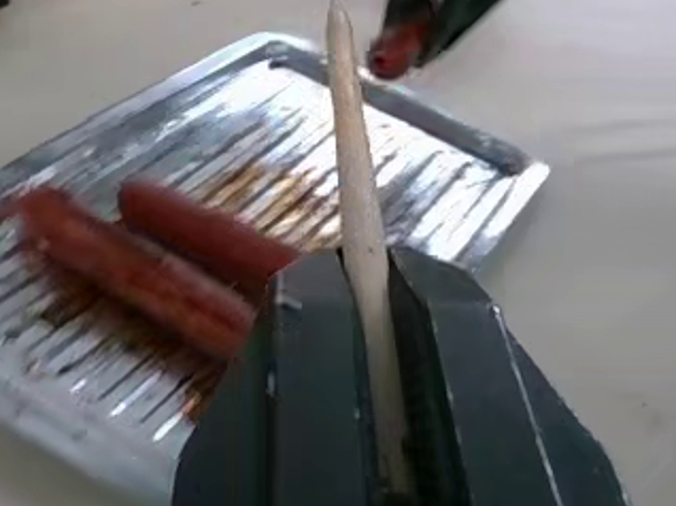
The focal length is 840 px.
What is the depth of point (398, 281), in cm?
8.8
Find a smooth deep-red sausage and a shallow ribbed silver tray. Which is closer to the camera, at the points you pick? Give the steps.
Smooth deep-red sausage: at (147, 279), depth: about 22.3 cm
Shallow ribbed silver tray: at (49, 360), depth: about 20.1 cm
Compare the depths: 20.1 < 22.3
Answer: shallow ribbed silver tray
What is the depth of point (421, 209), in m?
0.296
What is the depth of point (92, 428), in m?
0.187
